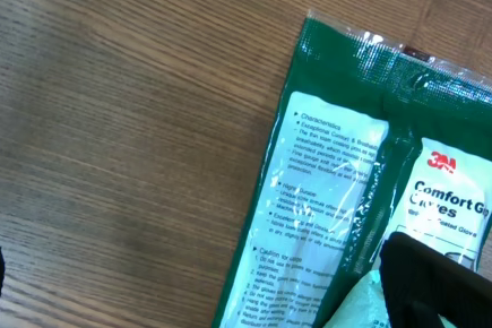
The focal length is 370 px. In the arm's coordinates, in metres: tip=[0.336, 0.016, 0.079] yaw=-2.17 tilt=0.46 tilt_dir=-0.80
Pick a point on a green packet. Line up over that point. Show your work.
Green packet: at (390, 157)
Going straight down, the gripper lands at: (173, 190)
Error right in the image ≈ 0.108 m
Error up in the image ≈ 0.019 m
Image right, in the arm's axes = (cos(yaw), sin(yaw)) = (cos(-2.17), sin(-2.17)) = (-0.564, -0.826)
Image up, in the arm's axes = (-sin(yaw), cos(yaw)) = (0.826, -0.564)
Move = error right · image right + error up · image up = 0.108 · (-0.564, -0.826) + 0.019 · (0.826, -0.564) = (-0.045, -0.100) m
Target = tip + move = (0.336, 0.016) + (-0.045, -0.100) = (0.291, -0.084) m
Distance to move = √((-0.045)² + (-0.100)²) = 0.110 m
Lined up to begin with (within 0.02 m)? 0.110 ≥ 0.02, so no
